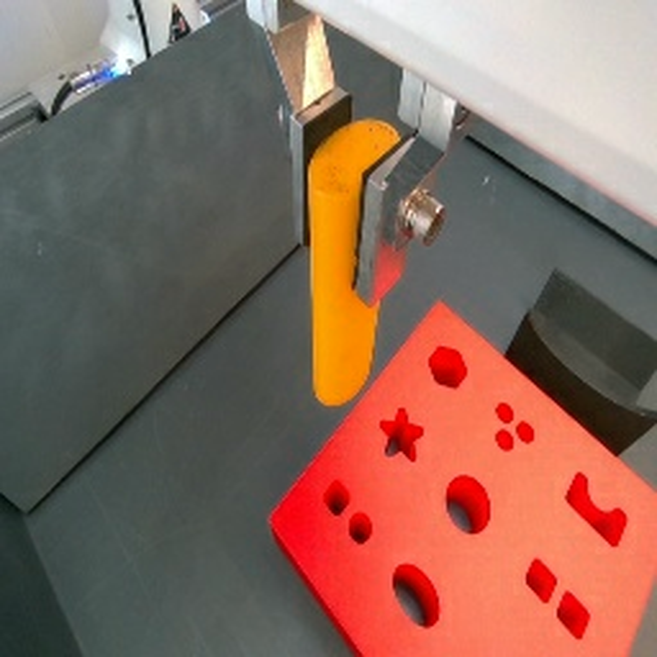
The actual distance between the spot at pixel (391, 52) and the spot at pixel (424, 363) is close to 31 centimetres.
Measured from the camera, the spot at pixel (406, 437) is 36 centimetres away.
Along the camera's viewing axis, the spot at pixel (447, 263) is 50 centimetres out.
Between the spot at pixel (424, 363) and the spot at pixel (103, 52), the greater distance from the camera belongs to the spot at pixel (103, 52).
In this photo, of the spot at pixel (391, 52) and the spot at pixel (581, 340), the one closer to the camera is the spot at pixel (391, 52).
